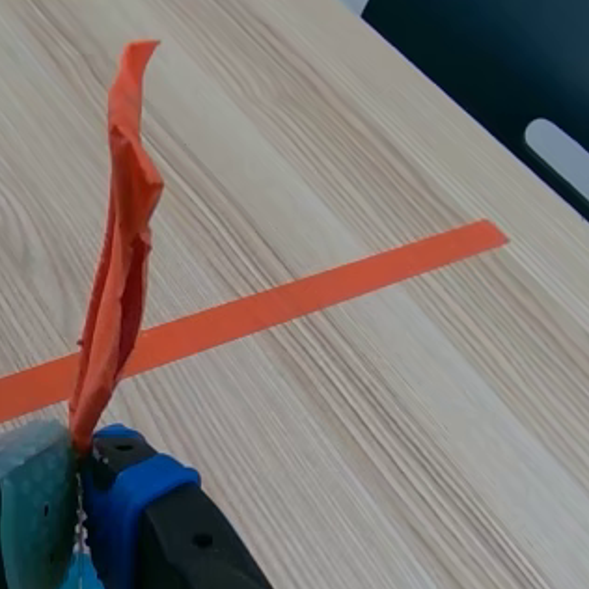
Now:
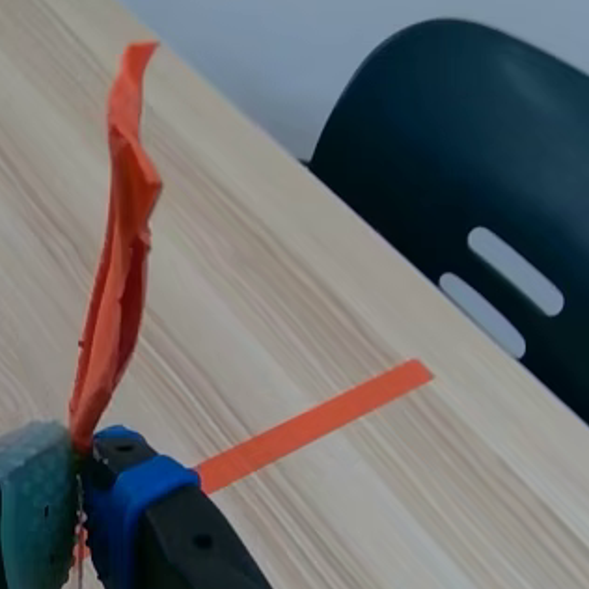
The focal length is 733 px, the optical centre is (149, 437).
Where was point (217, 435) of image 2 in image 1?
[252, 274]
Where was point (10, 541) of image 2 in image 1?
on the gripper
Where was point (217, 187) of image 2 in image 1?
[256, 21]
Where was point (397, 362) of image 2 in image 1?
[467, 221]
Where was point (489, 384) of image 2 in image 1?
[572, 257]
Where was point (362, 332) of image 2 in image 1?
[425, 186]
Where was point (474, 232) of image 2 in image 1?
[537, 122]
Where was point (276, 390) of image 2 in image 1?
[324, 234]
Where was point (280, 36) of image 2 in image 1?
out of view
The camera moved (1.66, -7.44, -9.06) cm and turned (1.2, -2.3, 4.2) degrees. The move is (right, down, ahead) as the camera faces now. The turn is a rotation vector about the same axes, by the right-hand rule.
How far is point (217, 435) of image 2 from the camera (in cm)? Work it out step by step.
In image 1: (252, 274)
Lens distortion: small
Corrected for the turn = (252, 274) rotated by (-1.2, 2.3, -4.2) degrees = (270, 281)
Shift in y = 281 − 435 = -154 px
Pixels from centre = 281 − 437 = -156 px
Depth = (focal length × move down − pixels from centre × move ahead) ÷ shift = (733 × (-7.44) − (-156) × (-9.06)) ÷ (-154) = (-5453.52 − 1413.36) ÷ (-154) = -6866.88 ÷ (-154) = 44.6 cm
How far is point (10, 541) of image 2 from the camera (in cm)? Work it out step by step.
In image 1: it moves with the camera, so can't triangulate
Estimated depth ≈ 10.3 cm
